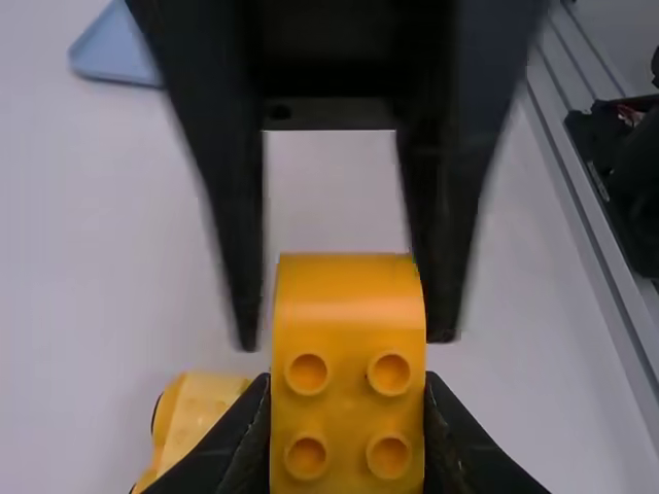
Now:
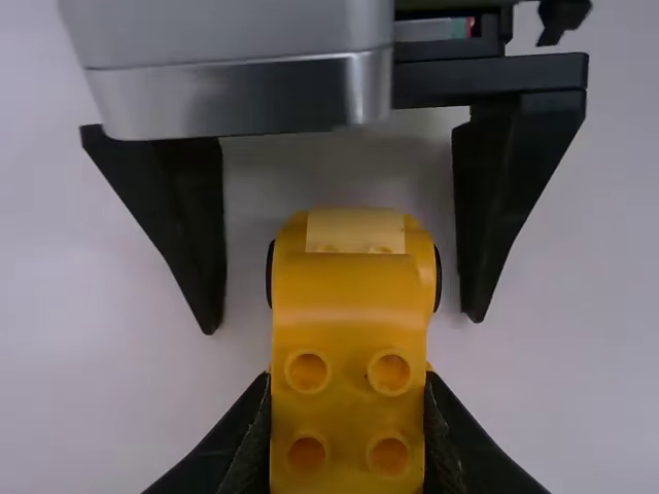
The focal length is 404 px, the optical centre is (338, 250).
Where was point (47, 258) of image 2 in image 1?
[34, 391]
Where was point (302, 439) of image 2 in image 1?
moved
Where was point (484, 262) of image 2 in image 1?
moved
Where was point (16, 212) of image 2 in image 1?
[20, 356]
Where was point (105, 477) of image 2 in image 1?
out of view
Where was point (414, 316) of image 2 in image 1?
moved
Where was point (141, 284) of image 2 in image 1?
[98, 415]
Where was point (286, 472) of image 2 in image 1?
moved
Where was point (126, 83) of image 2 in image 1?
moved
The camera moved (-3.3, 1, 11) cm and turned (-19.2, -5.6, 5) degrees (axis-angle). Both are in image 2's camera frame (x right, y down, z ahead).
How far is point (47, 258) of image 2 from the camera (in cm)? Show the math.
Match in image 1: (34, 391)
Lens distortion: small
Corrected for the turn = (34, 391) rotated by (19.2, 5.6, -5) degrees = (114, 267)
Shift in x = 114 - 47 = 67 px
Pixels from centre = 114 - 338 = -224 px
Depth = (focal length * move right - pixels from centre * move ahead) / shift = (404 * (-3.3) - (-224) * 11) / 67 = (-1333.2 - (-2464)) / 67 = 1130.8 / 67 = 16.9 cm
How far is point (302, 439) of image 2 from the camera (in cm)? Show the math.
Match in image 1: it moved, so can't triangulate
Estimated depth: about 8.2 cm
